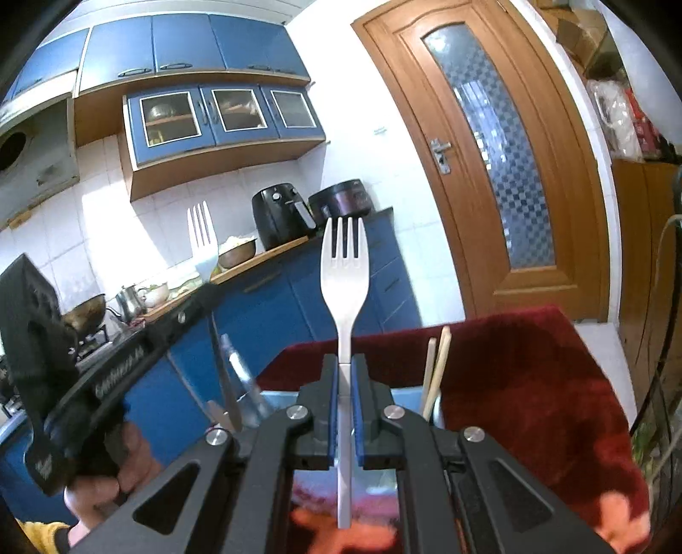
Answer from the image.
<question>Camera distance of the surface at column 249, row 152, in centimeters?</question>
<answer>~109.7 centimeters.</answer>
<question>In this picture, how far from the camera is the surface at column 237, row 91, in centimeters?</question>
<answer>~92.7 centimeters.</answer>
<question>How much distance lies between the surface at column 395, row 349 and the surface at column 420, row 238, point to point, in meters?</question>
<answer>~1.070 meters.</answer>
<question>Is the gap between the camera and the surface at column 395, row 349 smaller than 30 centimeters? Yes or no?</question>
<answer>No.</answer>
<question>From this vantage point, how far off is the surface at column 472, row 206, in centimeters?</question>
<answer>~110.0 centimeters.</answer>
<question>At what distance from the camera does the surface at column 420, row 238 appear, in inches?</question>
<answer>~53.4 inches.</answer>
